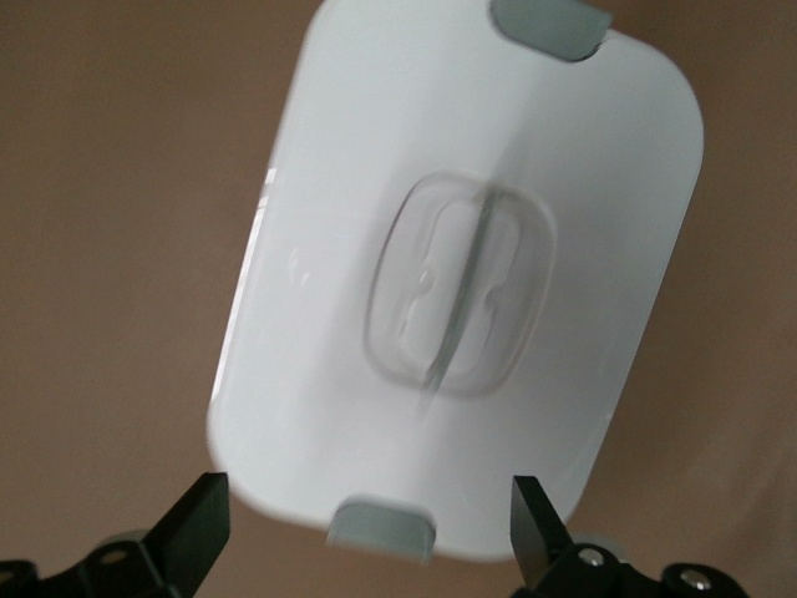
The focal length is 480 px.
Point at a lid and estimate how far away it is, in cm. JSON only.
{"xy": [325, 287], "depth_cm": 27.0}
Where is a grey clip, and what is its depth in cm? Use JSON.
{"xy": [384, 530], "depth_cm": 29.4}
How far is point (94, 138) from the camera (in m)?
0.374
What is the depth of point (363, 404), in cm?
28.5
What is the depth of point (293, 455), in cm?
28.6
